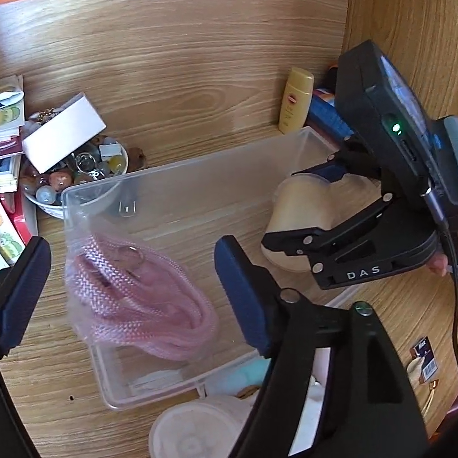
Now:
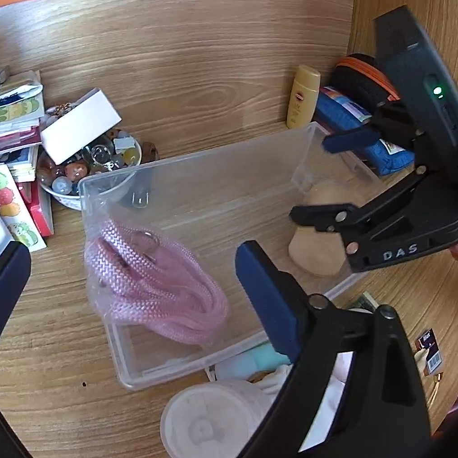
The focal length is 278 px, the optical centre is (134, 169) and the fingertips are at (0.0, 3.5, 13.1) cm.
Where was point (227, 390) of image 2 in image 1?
[215, 409]
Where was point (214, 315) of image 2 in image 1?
[202, 331]
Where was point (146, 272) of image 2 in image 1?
[129, 291]
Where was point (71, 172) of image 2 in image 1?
[55, 181]
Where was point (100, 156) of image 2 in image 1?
[85, 164]
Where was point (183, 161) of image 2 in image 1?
[170, 169]
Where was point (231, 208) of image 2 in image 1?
[220, 216]
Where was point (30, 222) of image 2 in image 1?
[13, 232]
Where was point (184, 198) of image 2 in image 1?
[172, 206]
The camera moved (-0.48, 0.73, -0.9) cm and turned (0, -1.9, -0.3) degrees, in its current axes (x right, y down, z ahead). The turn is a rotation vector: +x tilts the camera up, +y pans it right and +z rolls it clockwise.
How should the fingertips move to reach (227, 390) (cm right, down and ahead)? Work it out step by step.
Match in image 1: (215, 409)
Lens distortion: too large to triangulate
Depth by eye ≈ 10.8 cm
Right of the camera ≈ 5.0 cm
Down from the camera ≈ 12.0 cm
From the fingertips = (right, down, depth) − fingertips = (5.0, 12.0, 10.8) − (0.0, 3.5, 13.1) = (5.0, 8.5, -2.3) cm
Between the fingers? no
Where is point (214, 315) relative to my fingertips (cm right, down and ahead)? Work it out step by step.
Match in image 1: (202, 331)
Lens distortion: too large to triangulate
Depth by eye ≈ 16.3 cm
Right of the camera ≈ 5.4 cm
Down from the camera ≈ 9.9 cm
From the fingertips = (right, down, depth) − fingertips = (5.4, 9.9, 16.3) − (0.0, 3.5, 13.1) = (5.4, 6.4, 3.2) cm
Between the fingers? no
